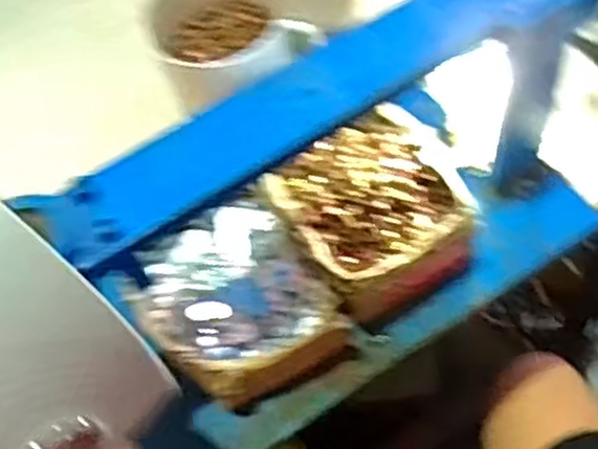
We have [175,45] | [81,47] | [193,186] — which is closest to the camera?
[193,186]

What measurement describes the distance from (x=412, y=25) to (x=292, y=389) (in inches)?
9.78

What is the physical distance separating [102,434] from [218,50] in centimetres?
39.4

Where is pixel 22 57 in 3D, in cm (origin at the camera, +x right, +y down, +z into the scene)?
(-24.4, -14.8, 74.1)

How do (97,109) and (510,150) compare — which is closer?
(510,150)

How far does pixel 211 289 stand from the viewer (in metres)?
0.536

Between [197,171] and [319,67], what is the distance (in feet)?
0.303

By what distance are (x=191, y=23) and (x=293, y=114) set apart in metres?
0.271

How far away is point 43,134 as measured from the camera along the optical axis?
66.3 cm

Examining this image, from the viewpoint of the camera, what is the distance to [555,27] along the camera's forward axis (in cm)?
45.1

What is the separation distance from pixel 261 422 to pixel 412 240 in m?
0.155

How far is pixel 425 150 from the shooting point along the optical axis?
538 millimetres

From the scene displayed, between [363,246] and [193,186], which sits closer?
[193,186]

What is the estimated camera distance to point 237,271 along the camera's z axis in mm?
546

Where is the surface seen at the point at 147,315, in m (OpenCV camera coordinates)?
(-0.097, 0.059, 0.521)

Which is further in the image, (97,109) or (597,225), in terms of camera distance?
(97,109)

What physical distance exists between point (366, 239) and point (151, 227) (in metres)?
0.161

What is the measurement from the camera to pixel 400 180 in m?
0.534

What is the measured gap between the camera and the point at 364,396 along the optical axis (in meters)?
1.069

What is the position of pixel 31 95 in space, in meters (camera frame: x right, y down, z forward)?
(-0.224, -0.108, 0.700)

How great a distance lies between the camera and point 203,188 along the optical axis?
0.422m

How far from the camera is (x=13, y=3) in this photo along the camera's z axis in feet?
2.538

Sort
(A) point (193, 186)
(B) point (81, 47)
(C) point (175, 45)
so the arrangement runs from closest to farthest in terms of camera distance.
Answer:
(A) point (193, 186) < (C) point (175, 45) < (B) point (81, 47)
